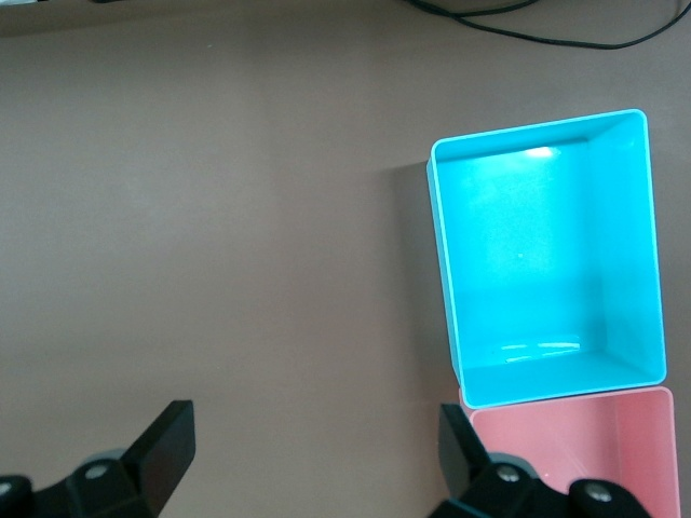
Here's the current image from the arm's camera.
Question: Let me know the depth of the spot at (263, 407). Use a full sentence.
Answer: Along the camera's viewing axis, the spot at (263, 407) is 0.605 meters out.

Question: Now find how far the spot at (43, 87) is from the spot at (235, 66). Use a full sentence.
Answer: The distance from the spot at (235, 66) to the spot at (43, 87) is 0.271 meters.

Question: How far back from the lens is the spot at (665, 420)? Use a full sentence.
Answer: The spot at (665, 420) has a depth from the camera of 0.495 meters.

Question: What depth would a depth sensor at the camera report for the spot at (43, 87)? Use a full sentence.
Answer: The distance between the lens and the spot at (43, 87) is 0.573 meters.

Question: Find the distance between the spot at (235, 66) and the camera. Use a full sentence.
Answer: From the viewpoint of this photo, the spot at (235, 66) is 0.563 meters away.

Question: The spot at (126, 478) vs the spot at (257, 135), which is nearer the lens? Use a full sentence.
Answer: Checking the spot at (126, 478) against the spot at (257, 135), the one with less depth is the spot at (126, 478).

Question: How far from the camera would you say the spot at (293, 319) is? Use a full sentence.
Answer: The z-distance from the camera to the spot at (293, 319) is 0.592 meters.

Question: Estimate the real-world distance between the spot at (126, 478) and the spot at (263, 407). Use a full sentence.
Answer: Measured in 3D, the distance from the spot at (126, 478) to the spot at (263, 407) is 0.525 meters.

